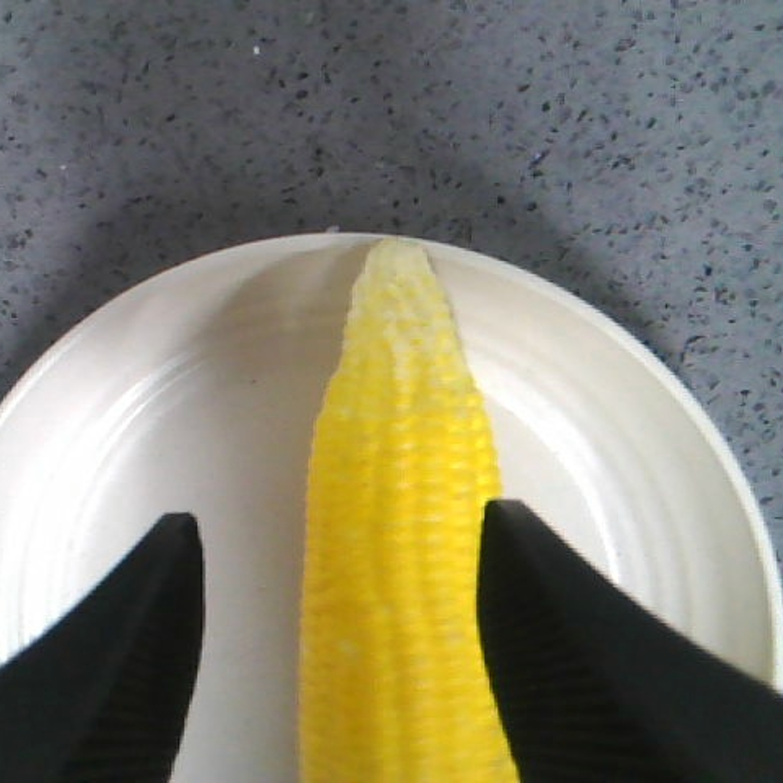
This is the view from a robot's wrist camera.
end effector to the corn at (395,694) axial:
1.0 in
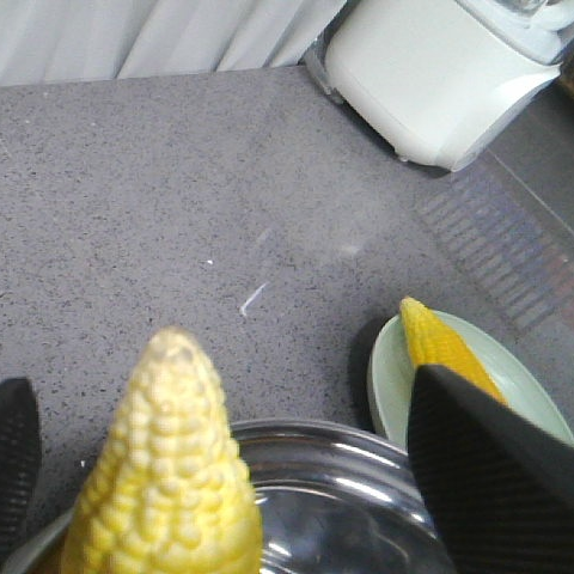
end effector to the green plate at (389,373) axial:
10.2 in
